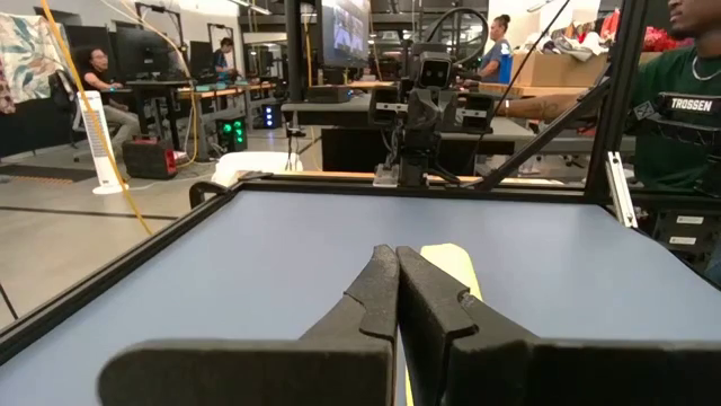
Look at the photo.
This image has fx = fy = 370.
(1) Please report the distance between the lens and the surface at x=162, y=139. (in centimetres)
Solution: 416.6 cm
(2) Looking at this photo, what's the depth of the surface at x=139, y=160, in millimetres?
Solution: 3803 mm
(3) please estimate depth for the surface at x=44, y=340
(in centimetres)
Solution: 34.7 cm
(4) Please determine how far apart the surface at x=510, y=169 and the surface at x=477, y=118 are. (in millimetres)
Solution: 220 mm
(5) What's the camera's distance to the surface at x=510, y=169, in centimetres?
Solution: 74.8 cm
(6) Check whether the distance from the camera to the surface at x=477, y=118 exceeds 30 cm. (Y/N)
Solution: Y
